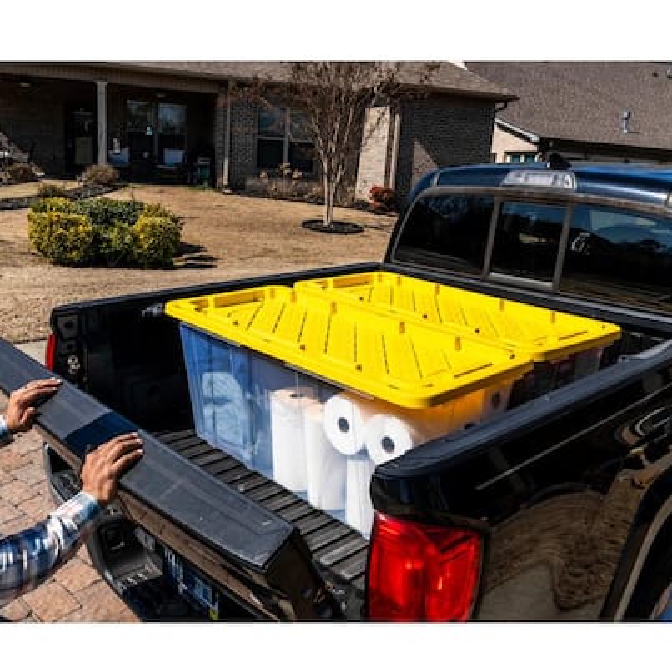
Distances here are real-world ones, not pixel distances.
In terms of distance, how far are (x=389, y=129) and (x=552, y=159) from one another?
16481 mm

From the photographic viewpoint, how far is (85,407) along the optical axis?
7.32ft

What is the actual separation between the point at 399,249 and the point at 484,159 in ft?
59.7

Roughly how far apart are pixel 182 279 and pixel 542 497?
8.61 meters

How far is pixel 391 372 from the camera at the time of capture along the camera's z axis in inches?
86.3

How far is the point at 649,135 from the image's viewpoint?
82.5 feet

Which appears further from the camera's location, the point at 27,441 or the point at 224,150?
the point at 224,150

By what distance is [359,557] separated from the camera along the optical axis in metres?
2.23

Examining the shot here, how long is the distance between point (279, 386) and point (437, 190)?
1.85m

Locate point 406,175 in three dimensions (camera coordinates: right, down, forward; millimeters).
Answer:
(1966, -4499, 19661)

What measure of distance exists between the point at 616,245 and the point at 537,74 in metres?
23.9

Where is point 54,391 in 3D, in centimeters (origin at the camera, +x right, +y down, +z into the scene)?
(-94, 18, 232)

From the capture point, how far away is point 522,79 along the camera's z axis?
23818mm

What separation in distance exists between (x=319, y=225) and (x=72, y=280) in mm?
7283

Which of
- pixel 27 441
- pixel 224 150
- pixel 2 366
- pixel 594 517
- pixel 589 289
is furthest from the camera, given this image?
pixel 224 150

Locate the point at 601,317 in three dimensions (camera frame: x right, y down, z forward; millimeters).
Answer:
(1187, -82, 3138)

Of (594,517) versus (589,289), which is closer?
(594,517)

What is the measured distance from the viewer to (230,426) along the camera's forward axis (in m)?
2.82

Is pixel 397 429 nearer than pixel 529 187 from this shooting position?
Yes

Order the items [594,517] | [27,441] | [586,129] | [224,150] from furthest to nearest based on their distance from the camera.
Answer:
[586,129] > [224,150] > [27,441] > [594,517]

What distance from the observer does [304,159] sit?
20127mm

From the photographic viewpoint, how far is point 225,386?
9.13ft

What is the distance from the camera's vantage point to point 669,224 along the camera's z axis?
3.06 meters
